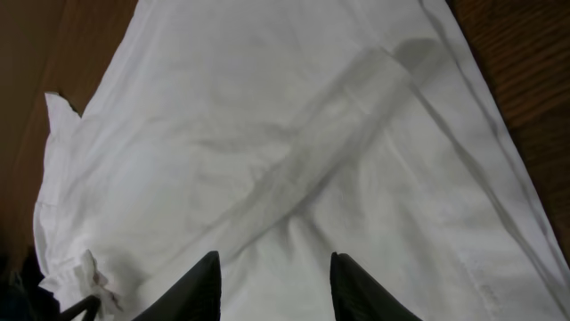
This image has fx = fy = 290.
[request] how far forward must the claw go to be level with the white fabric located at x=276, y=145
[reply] The gripper's remaining advance to be level with the white fabric located at x=276, y=145 is 11.0cm.
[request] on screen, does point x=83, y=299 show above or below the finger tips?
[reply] Point x=83, y=299 appears below the finger tips in the photo.
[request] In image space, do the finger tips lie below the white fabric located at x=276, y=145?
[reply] Yes.
